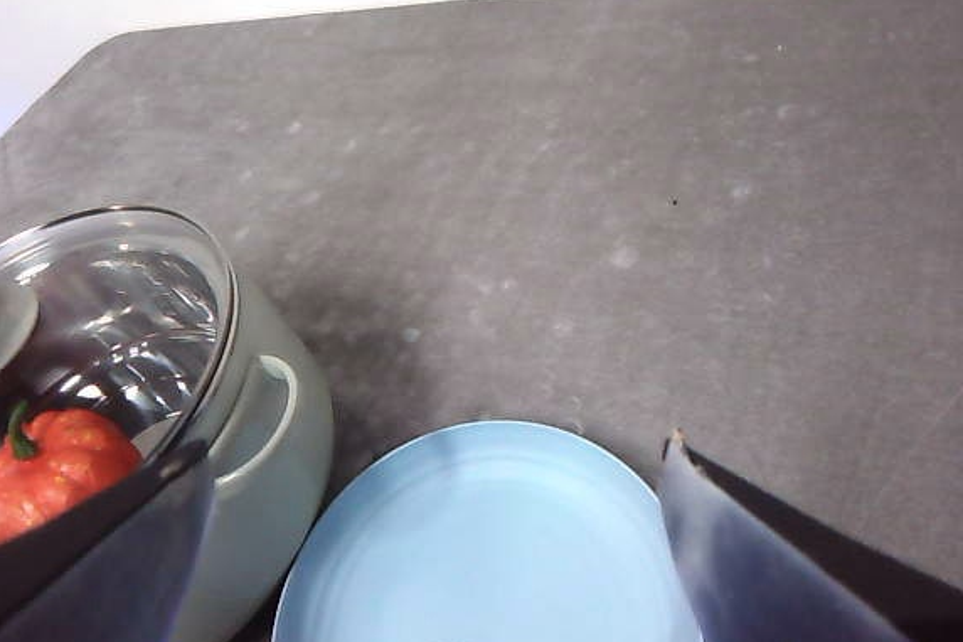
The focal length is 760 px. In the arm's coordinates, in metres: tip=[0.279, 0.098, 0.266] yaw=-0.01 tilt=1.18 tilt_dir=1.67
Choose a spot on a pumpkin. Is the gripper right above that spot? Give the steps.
Pumpkin: pixel (51, 469)
Going straight down, the gripper lands: below the image
Gap right in the image ≈ -0.232 m
Gap up in the image ≈ 0.133 m
Image right, in the arm's axes = (cos(yaw), sin(yaw)) = (cos(-0.01), sin(-0.01)) = (1.000, -0.010)
Image up, in the arm's axes = (-sin(yaw), cos(yaw)) = (0.010, 1.000)
Move = gap right · image right + gap up · image up = -0.232 · (1.000, -0.010) + 0.133 · (0.010, 1.000) = (-0.231, 0.135) m
Goal = tip + move = (0.279, 0.098) + (-0.231, 0.135) = (0.048, 0.233) m
Length of the move = √((-0.231)² + 0.135²) = 0.268 m
Lined up (within 0.02 m)? 0.268 ≥ 0.02, so no
